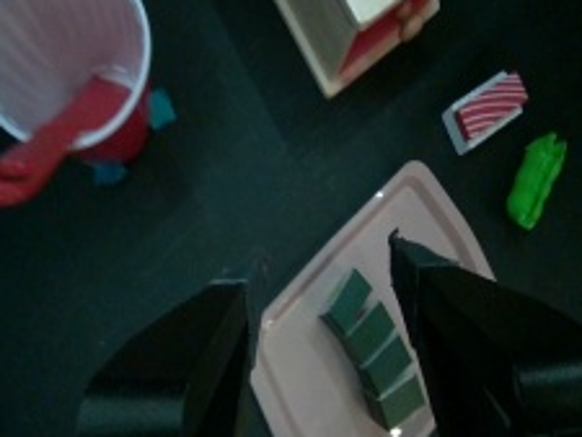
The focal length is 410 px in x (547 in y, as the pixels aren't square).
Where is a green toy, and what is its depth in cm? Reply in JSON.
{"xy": [536, 182], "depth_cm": 40.4}
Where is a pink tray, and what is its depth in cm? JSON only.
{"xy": [303, 396], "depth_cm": 34.3}
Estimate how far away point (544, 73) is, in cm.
46.1
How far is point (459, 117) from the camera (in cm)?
40.1
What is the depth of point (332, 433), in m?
0.34
